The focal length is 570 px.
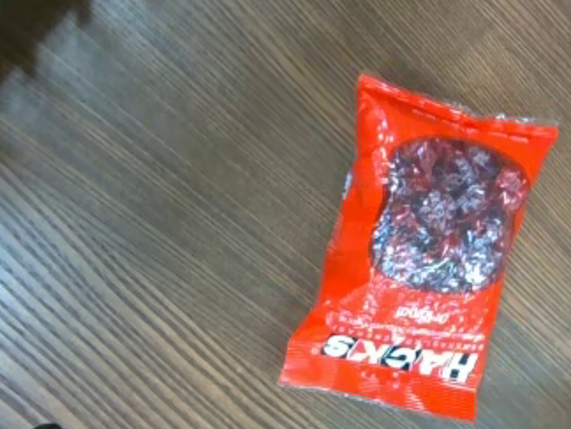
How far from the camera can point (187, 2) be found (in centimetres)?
28.9

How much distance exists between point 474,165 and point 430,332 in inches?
3.51

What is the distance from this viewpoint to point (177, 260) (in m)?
0.30

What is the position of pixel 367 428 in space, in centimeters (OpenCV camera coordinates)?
(4.7, 12.3, 32.1)

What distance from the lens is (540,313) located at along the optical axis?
12.50 inches

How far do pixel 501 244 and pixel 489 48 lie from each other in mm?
105

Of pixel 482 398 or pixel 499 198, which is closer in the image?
pixel 499 198

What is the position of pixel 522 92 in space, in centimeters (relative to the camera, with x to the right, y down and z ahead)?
(12.9, -6.7, 30.2)

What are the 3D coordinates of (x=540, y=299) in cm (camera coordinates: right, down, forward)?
(14.9, 4.9, 31.6)

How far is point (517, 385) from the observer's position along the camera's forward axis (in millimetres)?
322

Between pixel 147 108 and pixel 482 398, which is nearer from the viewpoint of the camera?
pixel 147 108

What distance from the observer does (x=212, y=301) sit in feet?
1.01

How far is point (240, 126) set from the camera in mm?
297

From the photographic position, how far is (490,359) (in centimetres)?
31.9

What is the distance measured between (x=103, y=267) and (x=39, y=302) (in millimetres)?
36

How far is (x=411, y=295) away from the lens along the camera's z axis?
280 mm

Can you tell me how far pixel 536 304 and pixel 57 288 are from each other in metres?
0.26

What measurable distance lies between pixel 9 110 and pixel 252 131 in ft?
0.37

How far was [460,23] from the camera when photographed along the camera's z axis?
11.65 inches

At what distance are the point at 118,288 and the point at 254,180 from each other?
0.290 ft
